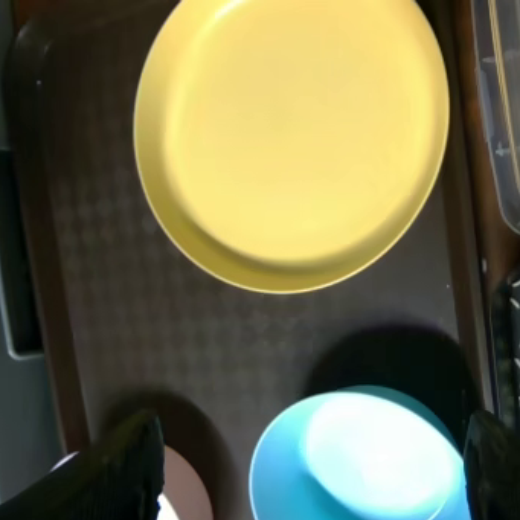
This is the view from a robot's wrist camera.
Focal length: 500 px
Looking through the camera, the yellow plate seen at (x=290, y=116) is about twenty-eight centimetres away.
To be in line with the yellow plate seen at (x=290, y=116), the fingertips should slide one centimetre to the left.
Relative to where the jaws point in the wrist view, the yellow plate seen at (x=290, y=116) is three centimetres up.
